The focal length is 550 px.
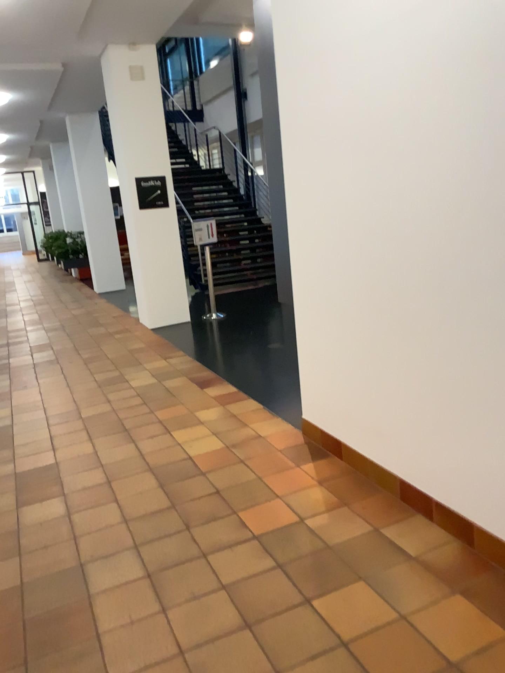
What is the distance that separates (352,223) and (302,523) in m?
1.47

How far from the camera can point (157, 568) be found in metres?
2.43

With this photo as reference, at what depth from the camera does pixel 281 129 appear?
10.4ft

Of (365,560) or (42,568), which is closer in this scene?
(365,560)

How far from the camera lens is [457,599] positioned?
6.72ft

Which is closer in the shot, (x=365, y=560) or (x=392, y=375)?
(x=365, y=560)

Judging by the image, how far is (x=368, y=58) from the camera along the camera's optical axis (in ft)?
7.86

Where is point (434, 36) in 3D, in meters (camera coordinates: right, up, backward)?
(0.67, 1.07, -2.03)

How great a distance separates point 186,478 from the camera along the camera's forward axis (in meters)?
3.22

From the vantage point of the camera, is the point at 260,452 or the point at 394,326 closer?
the point at 394,326

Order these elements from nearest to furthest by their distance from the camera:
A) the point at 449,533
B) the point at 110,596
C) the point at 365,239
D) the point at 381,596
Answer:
the point at 381,596, the point at 110,596, the point at 449,533, the point at 365,239

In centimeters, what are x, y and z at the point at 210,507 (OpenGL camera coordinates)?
(-21, -93, -288)

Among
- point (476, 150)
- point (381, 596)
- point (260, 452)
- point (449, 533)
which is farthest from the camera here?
point (260, 452)

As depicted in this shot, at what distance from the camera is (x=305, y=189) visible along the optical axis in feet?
10.1

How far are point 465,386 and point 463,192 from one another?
2.49ft

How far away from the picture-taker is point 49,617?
2.19 metres

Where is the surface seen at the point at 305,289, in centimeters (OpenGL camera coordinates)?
(32, 24, -329)

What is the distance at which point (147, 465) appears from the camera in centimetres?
345

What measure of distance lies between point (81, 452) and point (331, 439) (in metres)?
1.69

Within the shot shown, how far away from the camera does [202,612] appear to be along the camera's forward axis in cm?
213

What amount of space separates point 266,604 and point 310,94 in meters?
2.40

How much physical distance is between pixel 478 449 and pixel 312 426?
141cm

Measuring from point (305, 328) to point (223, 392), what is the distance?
1.56 m
